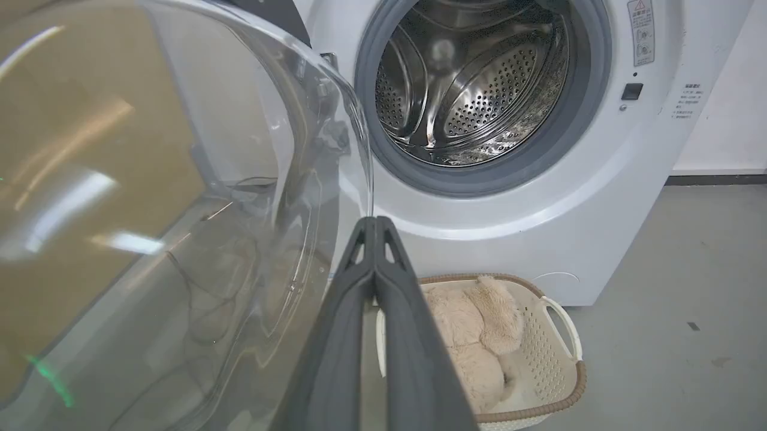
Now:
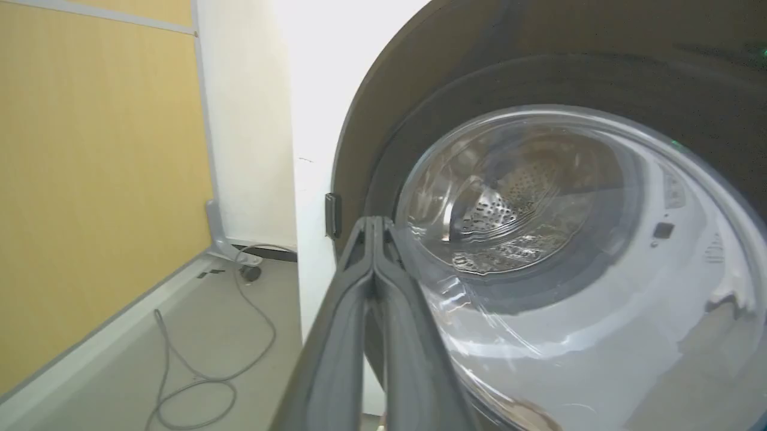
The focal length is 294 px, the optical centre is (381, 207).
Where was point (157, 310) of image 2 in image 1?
[170, 253]
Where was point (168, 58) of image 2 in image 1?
out of view
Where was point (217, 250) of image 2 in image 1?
[213, 192]
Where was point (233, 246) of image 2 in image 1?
[228, 187]
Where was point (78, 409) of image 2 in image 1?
[120, 343]
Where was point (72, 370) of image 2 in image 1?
[106, 314]
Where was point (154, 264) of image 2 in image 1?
[155, 212]
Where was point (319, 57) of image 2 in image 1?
out of view
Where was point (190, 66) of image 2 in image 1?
out of view
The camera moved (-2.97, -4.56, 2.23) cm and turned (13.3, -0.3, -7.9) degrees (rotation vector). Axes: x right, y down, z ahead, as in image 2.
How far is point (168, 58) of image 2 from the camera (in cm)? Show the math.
Same point in image 1: out of view, so can't triangulate
Depth by eye ≈ 77.8 cm
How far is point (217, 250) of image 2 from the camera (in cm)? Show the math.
Same point in image 1: (213, 192)
Lens distortion: small
Corrected for the turn = (213, 192) rotated by (-13.3, 0.3, 7.9) degrees = (213, 237)
Shift in y = 237 - 250 = -13 px
Pixels from centre = 237 - 207 = 30 px
Depth = (focal length × move down - pixels from centre × move ahead) / shift = (294 × (-4.56) - 30 × 2.23) / (-13) = (-1340.64 - 66.9) / (-13) = -1407.54 / (-13) = 108.3 cm
